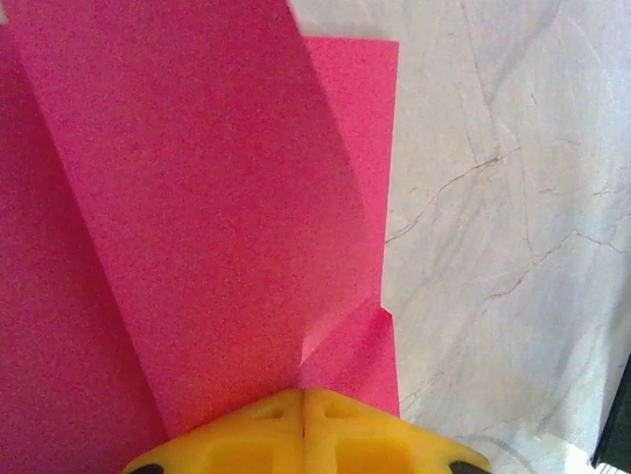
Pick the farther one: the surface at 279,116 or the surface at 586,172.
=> The surface at 586,172.
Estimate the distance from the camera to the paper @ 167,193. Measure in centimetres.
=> 6.1 cm.
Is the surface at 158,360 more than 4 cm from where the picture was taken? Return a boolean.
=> True
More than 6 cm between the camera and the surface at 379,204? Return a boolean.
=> True
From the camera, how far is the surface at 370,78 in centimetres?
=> 8.4 cm.
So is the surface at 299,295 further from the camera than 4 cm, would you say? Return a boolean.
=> True
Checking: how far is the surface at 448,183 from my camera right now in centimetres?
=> 11.2 cm.
